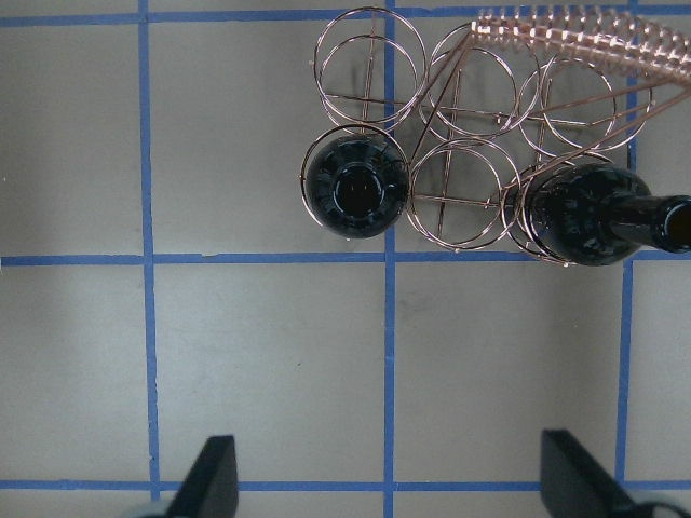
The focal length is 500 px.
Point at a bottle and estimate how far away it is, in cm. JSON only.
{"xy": [594, 213], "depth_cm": 31.8}
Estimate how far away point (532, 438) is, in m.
0.51
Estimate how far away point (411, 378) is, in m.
0.51
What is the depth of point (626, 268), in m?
0.50
